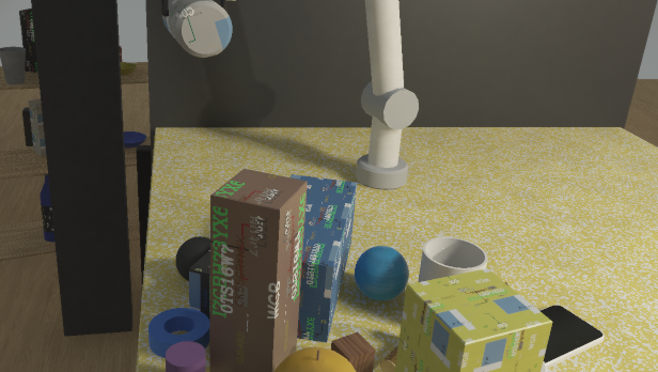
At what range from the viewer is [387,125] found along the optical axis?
1.056 meters

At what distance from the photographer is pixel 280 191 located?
0.593 m

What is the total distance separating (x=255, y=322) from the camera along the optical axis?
614mm

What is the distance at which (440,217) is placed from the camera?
40.22 inches

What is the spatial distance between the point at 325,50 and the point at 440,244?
0.659 metres

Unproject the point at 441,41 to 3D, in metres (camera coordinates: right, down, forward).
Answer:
(0.238, -0.306, 1.355)

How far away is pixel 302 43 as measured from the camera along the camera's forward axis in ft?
4.246

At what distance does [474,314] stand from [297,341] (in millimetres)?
332

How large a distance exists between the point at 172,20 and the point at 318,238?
35.1 centimetres

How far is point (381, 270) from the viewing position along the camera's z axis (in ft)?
2.493

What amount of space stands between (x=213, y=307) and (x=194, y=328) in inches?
3.23

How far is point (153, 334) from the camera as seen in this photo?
0.679 meters

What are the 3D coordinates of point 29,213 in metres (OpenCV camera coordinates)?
(-1.233, 0.111, 2.689)

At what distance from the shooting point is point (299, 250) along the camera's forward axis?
0.640 metres
